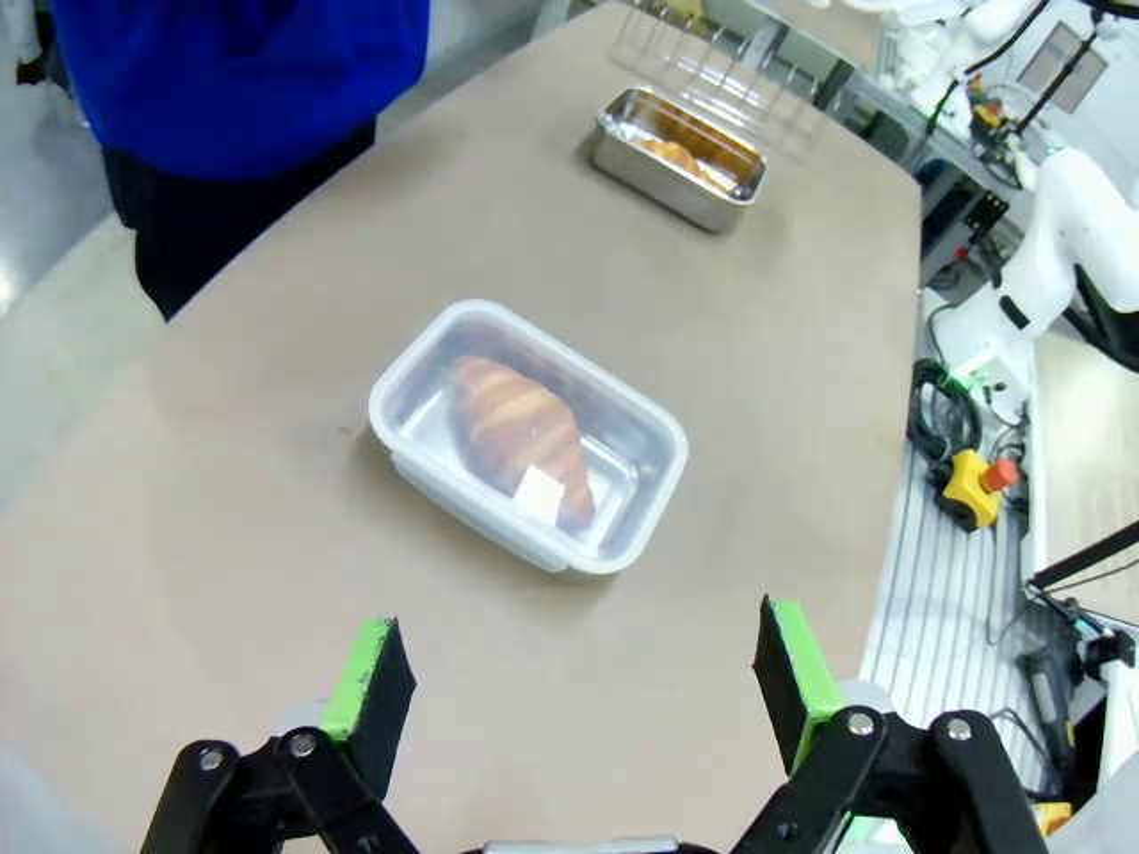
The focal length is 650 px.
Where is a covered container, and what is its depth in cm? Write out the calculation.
Location: (529, 433)
Edge pixels: (397, 359), (655, 523)
Apparent size = sqrt((655 - 397)^2 + (523 - 359)^2) = 306 px
True size: about 19.5 cm
Distance = focal length * true size / apparent size = 650 * 19.5 / 306 = 41.4 cm
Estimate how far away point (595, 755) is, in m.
0.370
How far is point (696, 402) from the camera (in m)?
0.529
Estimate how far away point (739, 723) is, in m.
0.406
